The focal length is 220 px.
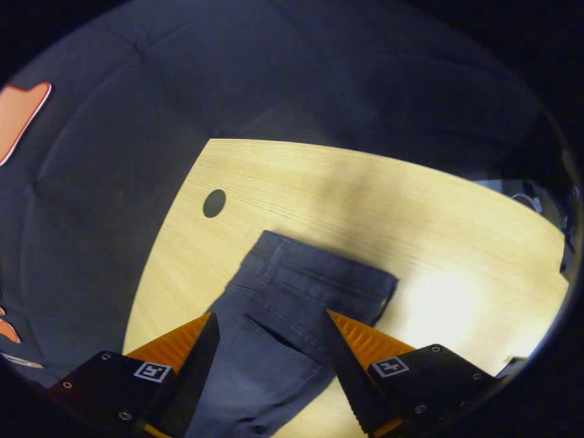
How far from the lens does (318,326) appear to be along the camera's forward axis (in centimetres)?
19.2

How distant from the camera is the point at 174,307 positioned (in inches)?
13.00

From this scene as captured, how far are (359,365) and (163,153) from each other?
0.48 meters

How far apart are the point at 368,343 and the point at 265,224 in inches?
9.20

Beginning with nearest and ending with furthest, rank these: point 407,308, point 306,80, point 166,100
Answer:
point 407,308, point 166,100, point 306,80

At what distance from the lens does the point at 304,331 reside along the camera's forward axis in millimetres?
195

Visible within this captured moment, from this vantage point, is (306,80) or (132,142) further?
(306,80)

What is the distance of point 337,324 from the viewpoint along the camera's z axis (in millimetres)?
121

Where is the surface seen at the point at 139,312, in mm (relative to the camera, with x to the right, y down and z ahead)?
(-375, 268, 382)

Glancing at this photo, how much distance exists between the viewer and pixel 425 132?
22.07 inches

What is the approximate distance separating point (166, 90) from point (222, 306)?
464mm

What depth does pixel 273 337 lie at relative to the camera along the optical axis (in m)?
0.21

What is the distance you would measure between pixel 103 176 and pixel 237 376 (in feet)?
1.43

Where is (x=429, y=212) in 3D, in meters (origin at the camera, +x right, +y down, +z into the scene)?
(0.153, -0.010, 0.199)

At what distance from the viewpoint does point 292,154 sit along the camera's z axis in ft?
1.07

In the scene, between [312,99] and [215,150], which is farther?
[312,99]

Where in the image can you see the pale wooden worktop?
[452, 238]

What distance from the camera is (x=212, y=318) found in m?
0.13
